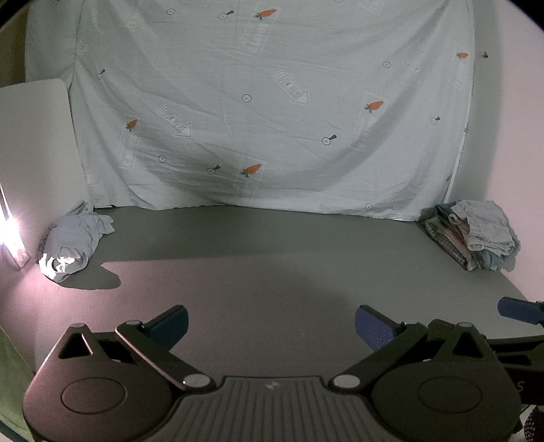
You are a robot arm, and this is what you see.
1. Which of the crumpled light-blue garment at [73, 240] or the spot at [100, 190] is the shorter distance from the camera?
crumpled light-blue garment at [73, 240]
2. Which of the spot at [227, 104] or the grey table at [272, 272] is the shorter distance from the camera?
grey table at [272, 272]
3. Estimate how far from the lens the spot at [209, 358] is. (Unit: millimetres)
361
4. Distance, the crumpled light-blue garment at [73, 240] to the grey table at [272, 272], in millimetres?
623
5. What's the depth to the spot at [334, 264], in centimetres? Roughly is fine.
63
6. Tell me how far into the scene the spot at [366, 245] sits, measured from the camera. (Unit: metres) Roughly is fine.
0.72
